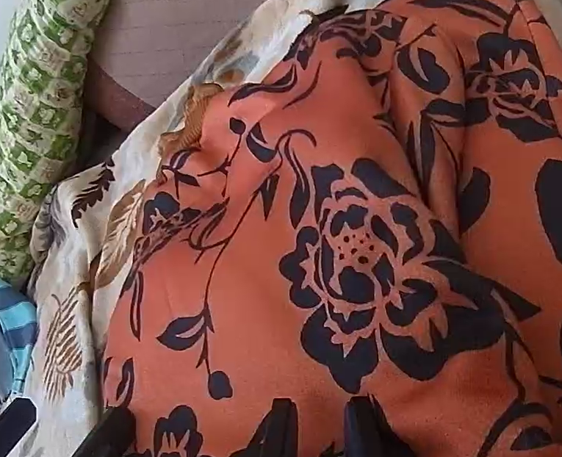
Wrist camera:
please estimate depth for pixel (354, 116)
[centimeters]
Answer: 14.1 centimeters
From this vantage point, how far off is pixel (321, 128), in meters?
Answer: 0.146 meters
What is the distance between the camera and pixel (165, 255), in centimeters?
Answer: 20.9 centimeters
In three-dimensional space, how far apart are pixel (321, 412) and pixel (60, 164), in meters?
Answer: 0.589 meters
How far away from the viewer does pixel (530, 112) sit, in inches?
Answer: 5.1 inches
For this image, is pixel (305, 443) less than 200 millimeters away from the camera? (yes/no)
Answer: yes
